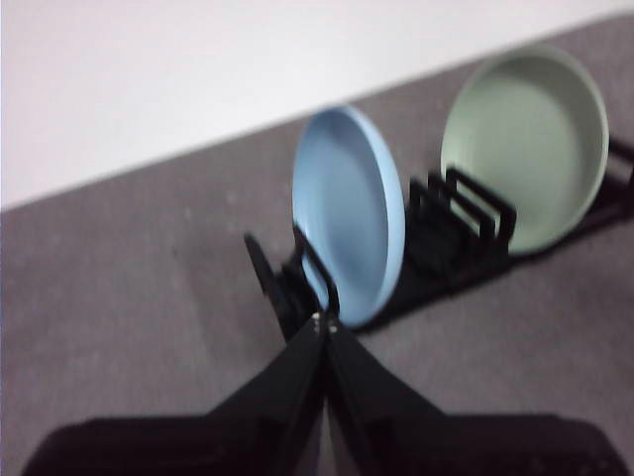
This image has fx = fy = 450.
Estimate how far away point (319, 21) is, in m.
0.773
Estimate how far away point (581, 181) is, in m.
0.416
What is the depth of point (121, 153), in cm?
77.5
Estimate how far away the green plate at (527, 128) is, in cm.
46.8
